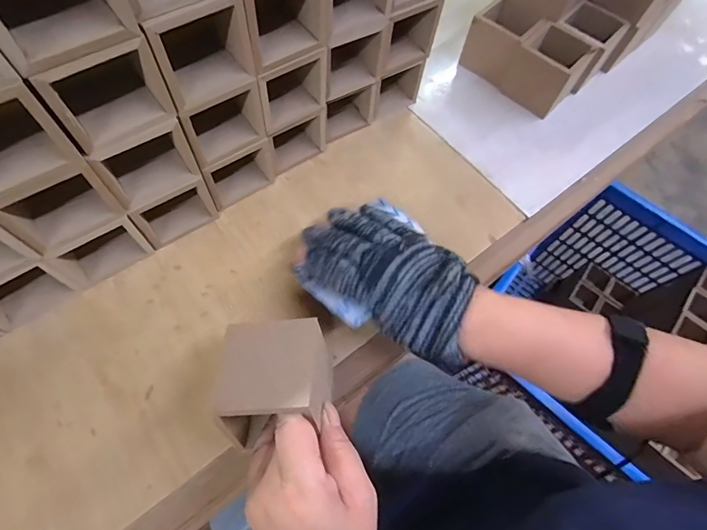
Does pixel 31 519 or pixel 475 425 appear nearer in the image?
pixel 31 519

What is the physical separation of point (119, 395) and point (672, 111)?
2.025ft

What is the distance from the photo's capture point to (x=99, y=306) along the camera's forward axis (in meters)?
0.332

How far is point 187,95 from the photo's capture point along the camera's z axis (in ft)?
0.896

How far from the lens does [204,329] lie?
1.080 ft

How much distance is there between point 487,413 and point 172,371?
0.302 m

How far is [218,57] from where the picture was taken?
0.930 ft

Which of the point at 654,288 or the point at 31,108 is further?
the point at 654,288

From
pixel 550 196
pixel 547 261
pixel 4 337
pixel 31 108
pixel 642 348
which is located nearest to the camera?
pixel 31 108

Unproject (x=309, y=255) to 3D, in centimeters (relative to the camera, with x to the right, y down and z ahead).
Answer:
(-3.4, -0.8, 31.3)

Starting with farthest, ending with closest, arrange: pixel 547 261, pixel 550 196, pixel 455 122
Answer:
pixel 547 261 > pixel 455 122 > pixel 550 196

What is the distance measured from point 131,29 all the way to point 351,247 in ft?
0.624

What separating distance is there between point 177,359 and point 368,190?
22.5 centimetres

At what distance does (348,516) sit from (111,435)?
18.5 centimetres

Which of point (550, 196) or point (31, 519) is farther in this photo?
point (550, 196)

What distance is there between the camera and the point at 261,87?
0.962 ft

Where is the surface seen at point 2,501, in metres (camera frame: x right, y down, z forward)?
(-0.232, 0.156, 0.276)

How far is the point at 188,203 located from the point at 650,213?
2.728ft

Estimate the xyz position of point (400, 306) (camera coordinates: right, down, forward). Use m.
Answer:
(0.032, 0.028, 0.283)

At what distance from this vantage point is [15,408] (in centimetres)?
29.8

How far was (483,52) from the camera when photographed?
441 mm

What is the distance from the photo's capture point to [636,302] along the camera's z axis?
0.958m

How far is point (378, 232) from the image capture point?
317mm
